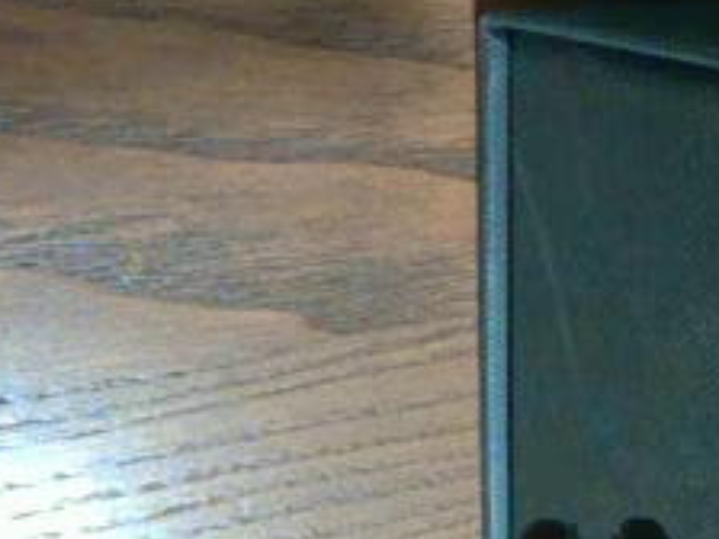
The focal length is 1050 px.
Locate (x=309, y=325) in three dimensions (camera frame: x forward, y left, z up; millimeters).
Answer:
(139, 6, -7)

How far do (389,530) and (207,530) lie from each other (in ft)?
0.088

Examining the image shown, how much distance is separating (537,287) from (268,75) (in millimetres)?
44

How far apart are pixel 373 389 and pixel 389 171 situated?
30 millimetres

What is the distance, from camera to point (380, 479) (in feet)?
0.496

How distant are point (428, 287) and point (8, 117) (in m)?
0.056

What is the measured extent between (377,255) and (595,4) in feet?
0.148

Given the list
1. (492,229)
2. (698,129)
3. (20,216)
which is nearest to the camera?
(698,129)

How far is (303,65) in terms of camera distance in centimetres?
12.7

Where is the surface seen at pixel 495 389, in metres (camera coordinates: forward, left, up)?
(0.152, -0.020, -0.017)

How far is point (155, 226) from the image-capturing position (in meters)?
0.127

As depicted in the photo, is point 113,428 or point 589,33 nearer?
point 589,33

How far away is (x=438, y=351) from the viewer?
14.8 centimetres

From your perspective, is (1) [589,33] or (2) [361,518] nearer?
(1) [589,33]

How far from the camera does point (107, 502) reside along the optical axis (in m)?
0.136

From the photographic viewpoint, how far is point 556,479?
142 mm

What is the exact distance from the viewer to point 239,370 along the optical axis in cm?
13.7

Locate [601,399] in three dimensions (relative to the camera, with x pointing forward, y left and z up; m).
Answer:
(0.127, -0.030, -0.016)

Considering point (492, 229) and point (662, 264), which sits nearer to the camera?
point (662, 264)

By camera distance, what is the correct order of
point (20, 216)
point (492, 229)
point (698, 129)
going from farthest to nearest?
point (492, 229)
point (20, 216)
point (698, 129)

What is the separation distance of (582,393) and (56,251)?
0.064m

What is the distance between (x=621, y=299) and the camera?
11.9cm

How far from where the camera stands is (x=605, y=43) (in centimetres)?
11.1
